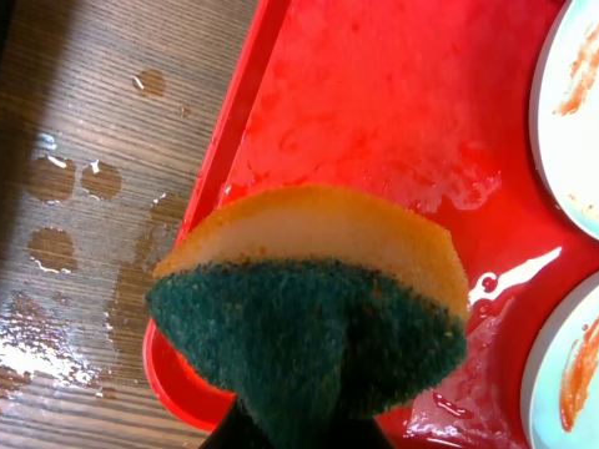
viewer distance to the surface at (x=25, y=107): 19 centimeters.
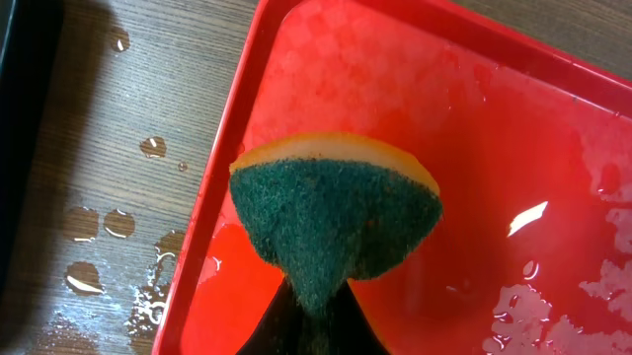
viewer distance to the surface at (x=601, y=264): 24 centimeters.
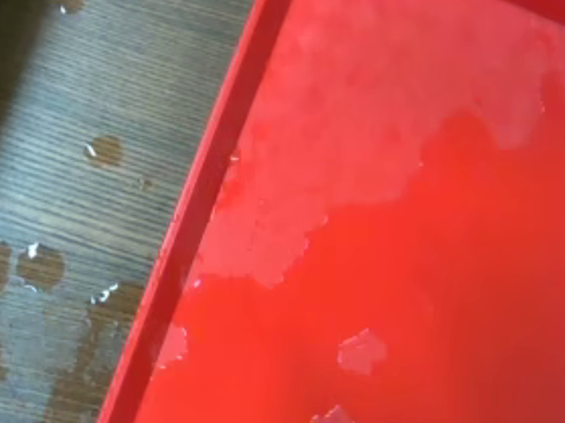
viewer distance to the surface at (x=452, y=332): 28 centimeters.
